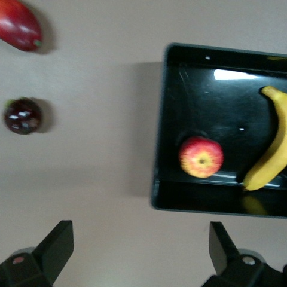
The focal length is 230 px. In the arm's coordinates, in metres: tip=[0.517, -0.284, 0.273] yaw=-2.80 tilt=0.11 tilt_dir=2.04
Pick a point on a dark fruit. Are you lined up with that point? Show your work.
Dark fruit: at (21, 115)
Where the gripper would land: (148, 149)
Gap right in the image ~ -0.201 m
Gap up in the image ~ 0.071 m
Image right, in the arm's axes = (cos(yaw), sin(yaw)) = (cos(-2.80), sin(-2.80)) = (-0.942, -0.335)
Image up, in the arm's axes = (-sin(yaw), cos(yaw)) = (0.335, -0.942)
Move = gap right * image right + gap up * image up = -0.201 * (-0.942, -0.335) + 0.071 * (0.335, -0.942) = (0.213, 0.000) m
Goal = tip + move = (0.517, -0.284) + (0.213, 0.000) = (0.730, -0.284) m
Length of the move = sqrt(0.213**2 + 0.000**2) = 0.213 m
Lined up (within 0.02 m)? 0.213 >= 0.02, so no
